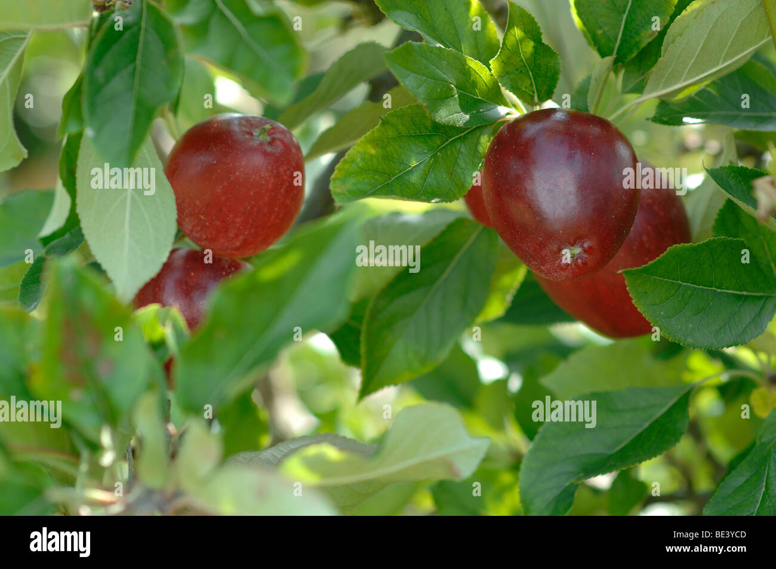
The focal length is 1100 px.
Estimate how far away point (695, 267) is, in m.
0.437
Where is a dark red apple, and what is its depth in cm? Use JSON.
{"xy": [636, 251], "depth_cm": 49.6}
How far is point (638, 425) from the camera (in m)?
0.479
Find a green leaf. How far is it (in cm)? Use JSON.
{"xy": [381, 463], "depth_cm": 36.9}
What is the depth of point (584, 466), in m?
0.457
